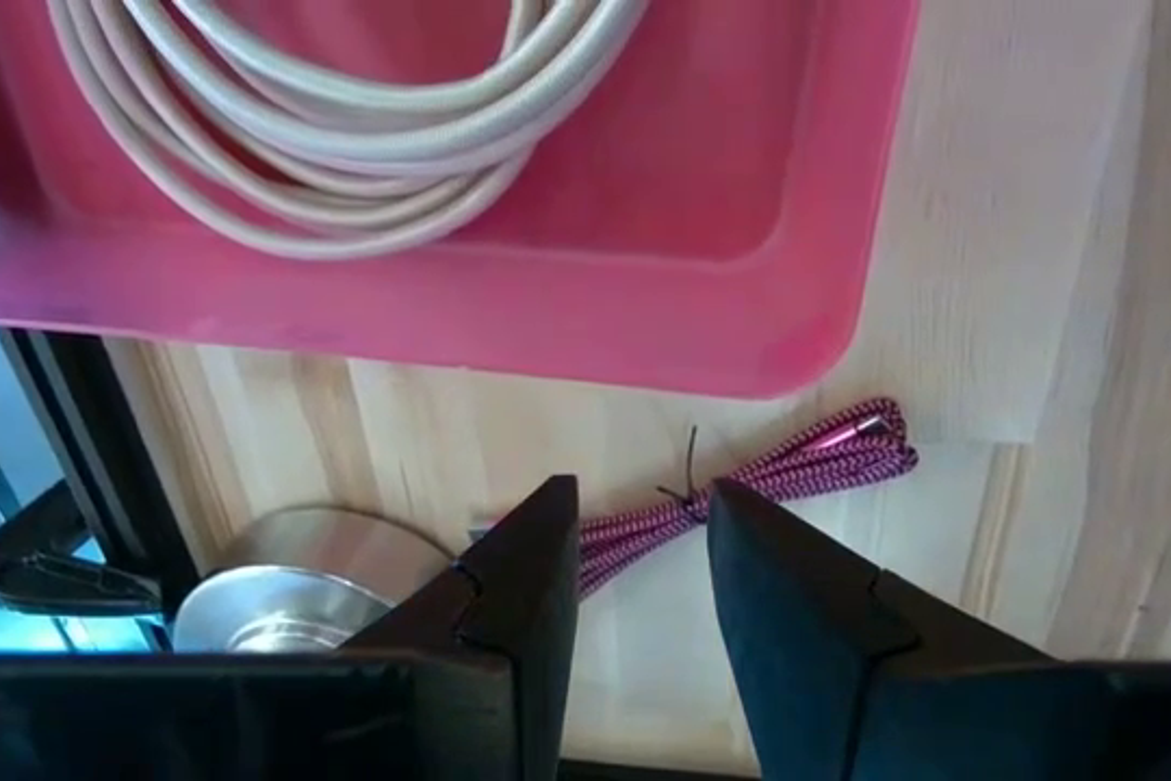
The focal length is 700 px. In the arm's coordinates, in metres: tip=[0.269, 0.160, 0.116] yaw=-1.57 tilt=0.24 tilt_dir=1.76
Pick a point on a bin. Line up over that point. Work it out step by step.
Bin: pixel (547, 283)
Spot straight below the gripper: (692, 395)
Gap right in the picture ≈ -0.048 m
Gap up in the picture ≈ 0.011 m
Picture right, in the arm's axes = (cos(yaw), sin(yaw)) = (cos(-1.57), sin(-1.57)) = (0.001, -1.000)
Picture up, in the arm's axes = (-sin(yaw), cos(yaw)) = (1.000, 0.001)
Move = gap right · picture right + gap up · picture up = -0.048 · (0.001, -1.000) + 0.011 · (1.000, 0.001) = (0.011, 0.048) m
Goal = tip + move = (0.269, 0.160) + (0.011, 0.048) = (0.280, 0.208) m
Length of the move = √(0.011² + 0.048²) = 0.049 m
Lined up before moving (within 0.02 m)? 0.049 ≥ 0.02, so no
